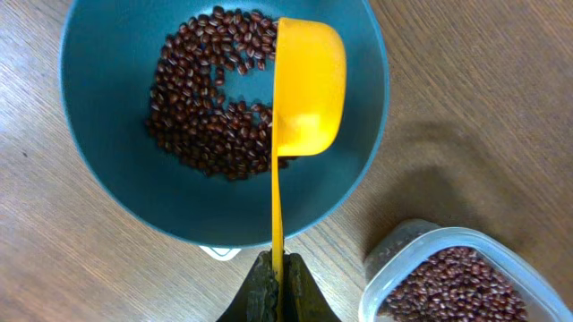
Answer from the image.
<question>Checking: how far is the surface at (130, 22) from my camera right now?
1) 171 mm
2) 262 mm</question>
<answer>1</answer>
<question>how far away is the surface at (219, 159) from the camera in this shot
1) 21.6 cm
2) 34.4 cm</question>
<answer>1</answer>
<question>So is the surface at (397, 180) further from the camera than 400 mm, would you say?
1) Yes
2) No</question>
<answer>2</answer>
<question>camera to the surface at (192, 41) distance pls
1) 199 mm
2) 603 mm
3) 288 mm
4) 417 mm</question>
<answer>1</answer>
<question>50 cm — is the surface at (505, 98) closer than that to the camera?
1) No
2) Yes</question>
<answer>2</answer>
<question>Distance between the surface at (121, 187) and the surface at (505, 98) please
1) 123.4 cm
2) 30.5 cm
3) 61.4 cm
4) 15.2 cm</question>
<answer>2</answer>
